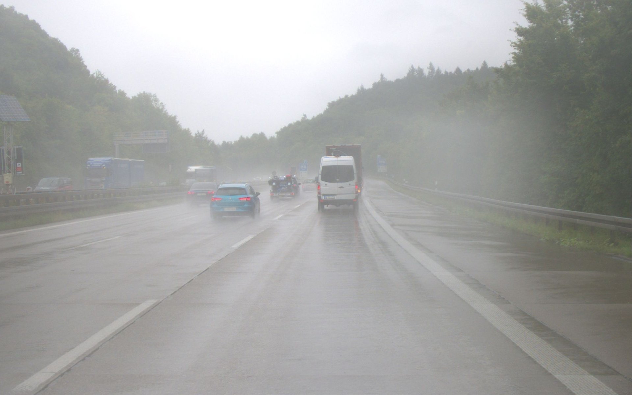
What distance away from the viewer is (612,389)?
812 centimetres

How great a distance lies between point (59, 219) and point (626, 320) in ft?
108

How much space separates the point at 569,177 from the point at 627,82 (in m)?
9.31

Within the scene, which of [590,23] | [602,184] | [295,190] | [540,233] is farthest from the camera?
[295,190]

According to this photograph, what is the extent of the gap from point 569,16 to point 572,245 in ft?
79.6

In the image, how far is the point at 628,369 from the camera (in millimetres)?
8849

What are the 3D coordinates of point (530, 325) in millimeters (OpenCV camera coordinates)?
(2243, 1354, 11667)

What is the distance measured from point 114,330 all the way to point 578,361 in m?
4.41

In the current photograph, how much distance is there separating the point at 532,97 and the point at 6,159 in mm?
22545

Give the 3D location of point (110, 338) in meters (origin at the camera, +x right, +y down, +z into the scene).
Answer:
(-1.88, 1.33, 10.44)

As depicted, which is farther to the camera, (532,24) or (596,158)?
(532,24)

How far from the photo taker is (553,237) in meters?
28.4

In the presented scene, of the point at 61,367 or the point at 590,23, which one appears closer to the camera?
the point at 61,367

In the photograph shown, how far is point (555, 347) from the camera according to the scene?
10.0 metres

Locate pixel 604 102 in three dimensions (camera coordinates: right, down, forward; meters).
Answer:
(10.11, -3.15, 39.26)

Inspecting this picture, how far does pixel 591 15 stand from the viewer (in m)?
49.8

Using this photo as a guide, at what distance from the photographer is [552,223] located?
112 feet

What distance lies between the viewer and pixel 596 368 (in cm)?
873

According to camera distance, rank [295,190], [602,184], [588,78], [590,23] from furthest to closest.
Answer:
1. [295,190]
2. [590,23]
3. [588,78]
4. [602,184]

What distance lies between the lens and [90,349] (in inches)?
380

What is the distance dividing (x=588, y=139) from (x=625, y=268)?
20.2 meters

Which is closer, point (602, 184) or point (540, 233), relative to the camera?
point (540, 233)

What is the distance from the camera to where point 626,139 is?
3651 centimetres
